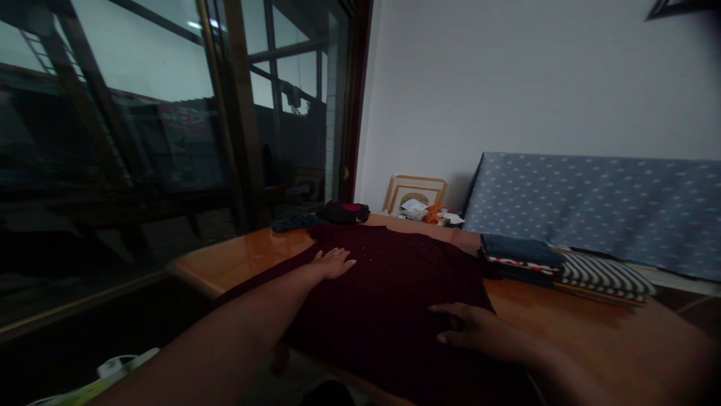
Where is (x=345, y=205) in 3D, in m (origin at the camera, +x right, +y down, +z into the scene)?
(-0.080, -0.016, 0.860)

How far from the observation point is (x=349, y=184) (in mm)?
1564

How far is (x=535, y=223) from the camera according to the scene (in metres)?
1.20

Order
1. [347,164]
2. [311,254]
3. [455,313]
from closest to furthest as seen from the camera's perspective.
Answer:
[455,313] < [311,254] < [347,164]

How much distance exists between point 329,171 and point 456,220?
3.907 ft

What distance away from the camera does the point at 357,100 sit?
130.8 cm

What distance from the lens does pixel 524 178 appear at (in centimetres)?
113.3

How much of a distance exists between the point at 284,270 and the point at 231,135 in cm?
76.3

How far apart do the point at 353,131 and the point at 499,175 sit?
1.12 m

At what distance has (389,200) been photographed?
1760mm

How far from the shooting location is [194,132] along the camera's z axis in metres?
1.72

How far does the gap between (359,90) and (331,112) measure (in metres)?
0.30

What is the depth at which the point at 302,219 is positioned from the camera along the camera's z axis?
32.00 inches

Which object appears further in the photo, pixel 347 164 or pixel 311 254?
pixel 347 164

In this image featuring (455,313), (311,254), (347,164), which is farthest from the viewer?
(347,164)

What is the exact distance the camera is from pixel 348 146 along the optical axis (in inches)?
57.11

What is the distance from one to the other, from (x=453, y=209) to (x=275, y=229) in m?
1.32

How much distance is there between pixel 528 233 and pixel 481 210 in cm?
36.7

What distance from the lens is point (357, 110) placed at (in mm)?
1337

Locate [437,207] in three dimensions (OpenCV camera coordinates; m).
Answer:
(0.614, -0.004, 1.464)

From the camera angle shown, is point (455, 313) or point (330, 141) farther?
point (330, 141)

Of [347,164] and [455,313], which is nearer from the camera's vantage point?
[455,313]

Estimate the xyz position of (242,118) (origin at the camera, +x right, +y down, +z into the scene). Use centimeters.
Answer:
(-46.7, -46.2, 70.1)
